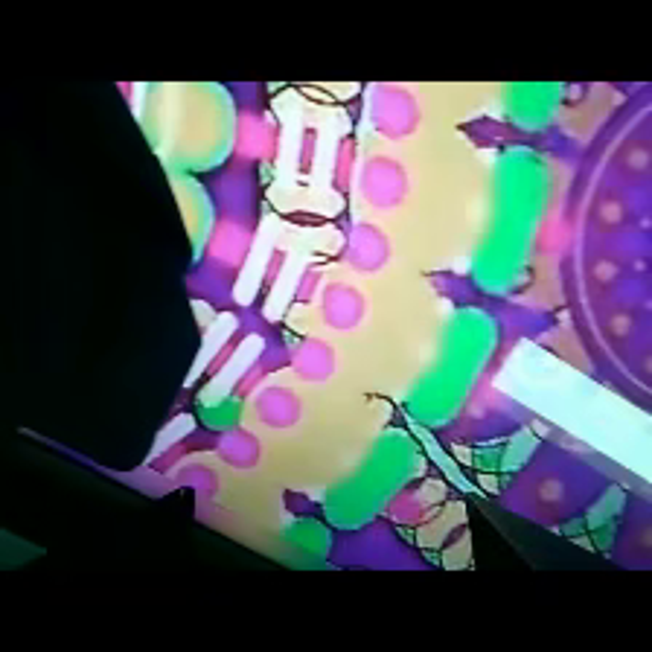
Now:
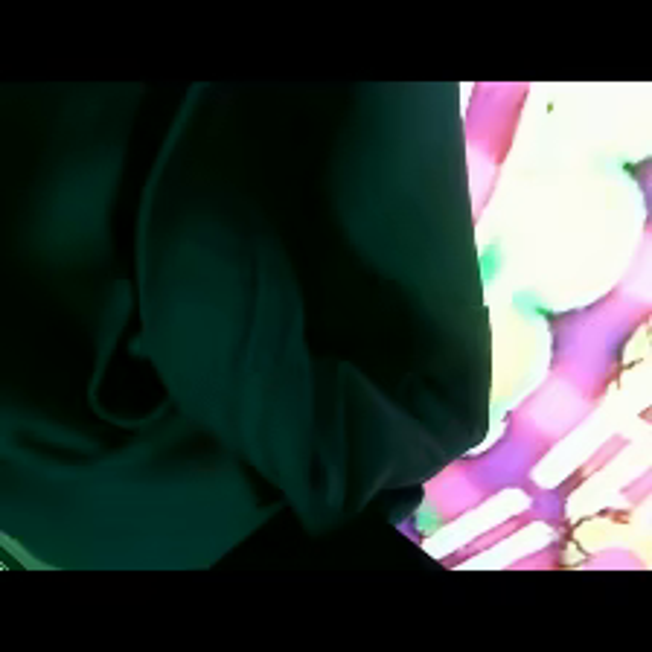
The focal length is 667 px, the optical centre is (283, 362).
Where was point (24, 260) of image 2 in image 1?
out of view
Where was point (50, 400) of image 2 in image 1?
out of view
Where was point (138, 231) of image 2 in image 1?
out of view
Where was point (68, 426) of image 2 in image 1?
out of view
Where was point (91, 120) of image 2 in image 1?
out of view
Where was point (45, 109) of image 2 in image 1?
out of view
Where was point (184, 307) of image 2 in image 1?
out of view
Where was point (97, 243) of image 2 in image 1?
out of view
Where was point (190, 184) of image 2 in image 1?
out of view
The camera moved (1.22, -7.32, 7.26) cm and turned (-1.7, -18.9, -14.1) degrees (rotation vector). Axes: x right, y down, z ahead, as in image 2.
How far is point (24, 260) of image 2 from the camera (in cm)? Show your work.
In image 1: out of view, so can't triangulate
Depth by eye ≈ 20.7 cm
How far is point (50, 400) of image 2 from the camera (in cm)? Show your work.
In image 1: out of view, so can't triangulate
Depth by eye ≈ 22.2 cm
